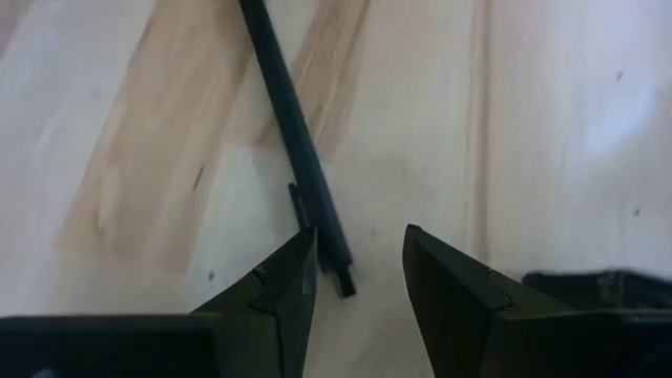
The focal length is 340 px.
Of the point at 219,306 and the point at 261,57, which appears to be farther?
the point at 261,57

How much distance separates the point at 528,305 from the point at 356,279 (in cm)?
6.4

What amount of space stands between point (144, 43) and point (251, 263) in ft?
0.318

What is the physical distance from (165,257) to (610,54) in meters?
0.212

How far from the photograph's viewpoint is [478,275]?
73 millimetres

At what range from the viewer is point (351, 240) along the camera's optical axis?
122 millimetres

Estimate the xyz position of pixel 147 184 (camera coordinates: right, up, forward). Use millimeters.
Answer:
(-65, 1, 119)

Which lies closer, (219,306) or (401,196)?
(219,306)

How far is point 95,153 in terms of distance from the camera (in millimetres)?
119

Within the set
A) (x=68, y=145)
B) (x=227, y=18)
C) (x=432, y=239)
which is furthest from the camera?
(x=227, y=18)

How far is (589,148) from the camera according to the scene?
144mm

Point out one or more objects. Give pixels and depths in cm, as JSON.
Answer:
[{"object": "dark pen", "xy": [296, 147], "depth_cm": 12.7}]

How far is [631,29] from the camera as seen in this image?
166 mm

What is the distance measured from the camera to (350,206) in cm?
12.5

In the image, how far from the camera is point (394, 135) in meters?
0.135

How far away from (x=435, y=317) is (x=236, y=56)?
0.119m

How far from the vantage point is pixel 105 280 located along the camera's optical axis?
0.356ft

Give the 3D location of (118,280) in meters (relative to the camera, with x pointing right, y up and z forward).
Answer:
(-0.069, -0.030, 0.109)
